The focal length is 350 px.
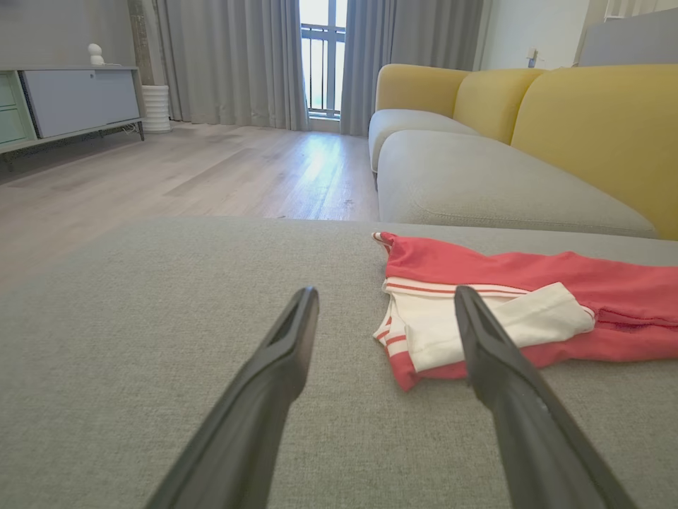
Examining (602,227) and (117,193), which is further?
(117,193)

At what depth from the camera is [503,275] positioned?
291mm

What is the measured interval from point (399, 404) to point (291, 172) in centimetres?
207.4

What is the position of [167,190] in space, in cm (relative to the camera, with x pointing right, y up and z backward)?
(-80.6, 30.1, -174.7)

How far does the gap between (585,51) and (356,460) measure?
2048mm

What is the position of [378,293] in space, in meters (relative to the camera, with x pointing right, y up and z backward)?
(0.035, -0.034, -0.300)

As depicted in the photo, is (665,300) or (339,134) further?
(339,134)

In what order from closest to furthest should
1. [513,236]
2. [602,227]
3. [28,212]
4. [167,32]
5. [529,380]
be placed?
[529,380] < [513,236] < [602,227] < [28,212] < [167,32]

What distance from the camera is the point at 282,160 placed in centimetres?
242.2

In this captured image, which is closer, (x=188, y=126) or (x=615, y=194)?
(x=615, y=194)

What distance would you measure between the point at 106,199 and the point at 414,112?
71.51 inches

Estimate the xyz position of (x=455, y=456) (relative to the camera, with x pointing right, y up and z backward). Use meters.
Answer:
(0.063, -0.110, -0.175)

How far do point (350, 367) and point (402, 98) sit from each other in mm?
2763

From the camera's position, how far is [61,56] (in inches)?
93.21

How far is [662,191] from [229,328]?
3.031 feet

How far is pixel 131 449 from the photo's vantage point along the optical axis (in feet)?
0.609

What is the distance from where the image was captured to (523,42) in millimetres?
2137

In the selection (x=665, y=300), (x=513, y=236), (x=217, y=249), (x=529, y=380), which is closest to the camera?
(x=529, y=380)

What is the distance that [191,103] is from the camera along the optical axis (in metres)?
3.631

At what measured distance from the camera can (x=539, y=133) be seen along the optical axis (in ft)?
4.179

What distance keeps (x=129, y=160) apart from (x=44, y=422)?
2359 millimetres

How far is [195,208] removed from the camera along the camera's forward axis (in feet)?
5.073

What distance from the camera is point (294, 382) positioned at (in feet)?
0.266
